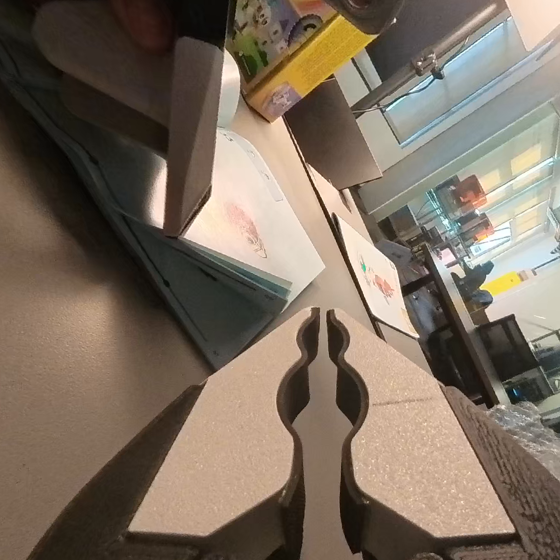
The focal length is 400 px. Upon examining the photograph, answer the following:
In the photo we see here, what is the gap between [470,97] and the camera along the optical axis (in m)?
4.847

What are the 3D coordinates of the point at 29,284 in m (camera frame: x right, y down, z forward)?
(-0.071, 0.004, 0.126)

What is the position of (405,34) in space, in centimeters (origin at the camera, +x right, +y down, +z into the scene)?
(58.0, -105.5, 194.9)

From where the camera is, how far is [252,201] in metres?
0.260

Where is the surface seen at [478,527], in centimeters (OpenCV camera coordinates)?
(3.2, 4.0, 5.6)

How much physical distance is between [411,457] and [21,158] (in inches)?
6.03

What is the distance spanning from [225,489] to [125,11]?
0.153 m

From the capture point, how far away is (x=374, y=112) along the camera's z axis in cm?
471.3

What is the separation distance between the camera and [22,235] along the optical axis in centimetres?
13.5

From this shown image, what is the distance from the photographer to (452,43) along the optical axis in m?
0.703

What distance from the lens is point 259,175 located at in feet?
0.948

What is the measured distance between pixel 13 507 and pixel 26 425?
1.9 cm

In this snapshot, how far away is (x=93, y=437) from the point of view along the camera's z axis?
113mm

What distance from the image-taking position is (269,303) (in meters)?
0.203

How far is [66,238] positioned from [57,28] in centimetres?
6.7

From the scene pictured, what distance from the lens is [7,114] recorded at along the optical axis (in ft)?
0.521
